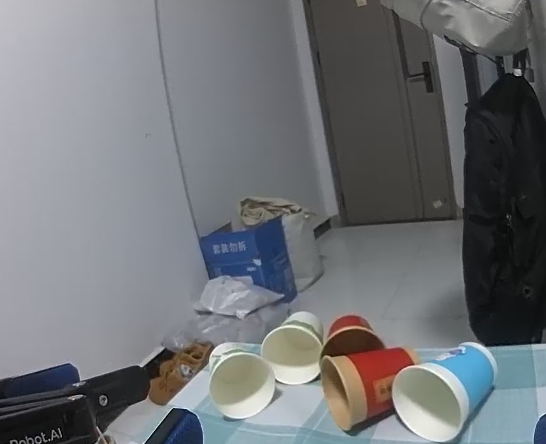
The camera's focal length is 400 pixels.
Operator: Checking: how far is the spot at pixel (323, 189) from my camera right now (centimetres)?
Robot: Around 282 cm
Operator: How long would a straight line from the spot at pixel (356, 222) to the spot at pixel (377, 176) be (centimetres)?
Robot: Around 38 cm
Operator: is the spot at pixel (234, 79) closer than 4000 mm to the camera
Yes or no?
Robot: Yes
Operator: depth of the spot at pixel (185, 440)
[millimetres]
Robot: Around 95 mm
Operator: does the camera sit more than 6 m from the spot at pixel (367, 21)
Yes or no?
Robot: No
